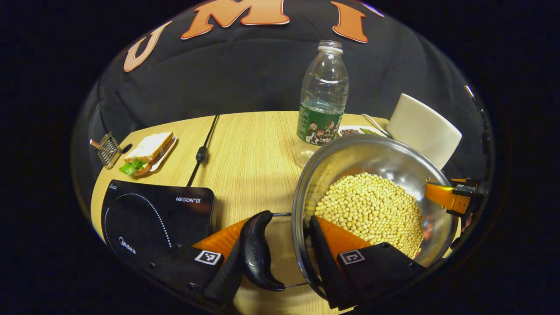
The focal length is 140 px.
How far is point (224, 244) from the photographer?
83 mm

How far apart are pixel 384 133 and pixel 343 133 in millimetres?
175

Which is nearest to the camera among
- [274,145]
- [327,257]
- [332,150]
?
[327,257]

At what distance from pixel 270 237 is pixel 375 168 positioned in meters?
0.200

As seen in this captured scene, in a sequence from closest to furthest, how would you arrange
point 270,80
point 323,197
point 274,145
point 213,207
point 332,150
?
point 213,207 → point 332,150 → point 323,197 → point 274,145 → point 270,80

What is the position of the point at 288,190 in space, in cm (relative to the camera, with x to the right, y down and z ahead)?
(1.4, 5.5, 20.1)

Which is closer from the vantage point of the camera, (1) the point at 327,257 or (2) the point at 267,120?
(1) the point at 327,257

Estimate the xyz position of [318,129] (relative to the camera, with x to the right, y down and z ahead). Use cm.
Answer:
(5.0, -4.2, 16.8)

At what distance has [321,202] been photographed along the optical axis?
16.6 centimetres

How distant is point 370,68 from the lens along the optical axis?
29.8 centimetres

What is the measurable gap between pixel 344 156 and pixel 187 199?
0.203m

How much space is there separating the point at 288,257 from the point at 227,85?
0.470 meters

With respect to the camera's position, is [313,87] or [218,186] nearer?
[313,87]

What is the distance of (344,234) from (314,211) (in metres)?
0.064

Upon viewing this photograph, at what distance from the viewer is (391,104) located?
41.4 centimetres

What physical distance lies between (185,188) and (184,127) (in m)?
0.290

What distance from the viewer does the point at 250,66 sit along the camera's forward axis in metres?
0.301

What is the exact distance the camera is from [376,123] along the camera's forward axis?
0.344m

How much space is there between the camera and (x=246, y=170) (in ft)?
0.739

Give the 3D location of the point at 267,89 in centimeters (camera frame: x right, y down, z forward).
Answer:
(-3.7, -23.7, 37.2)

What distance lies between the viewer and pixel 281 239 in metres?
0.147

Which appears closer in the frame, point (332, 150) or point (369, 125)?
point (332, 150)

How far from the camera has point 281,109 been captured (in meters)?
0.433
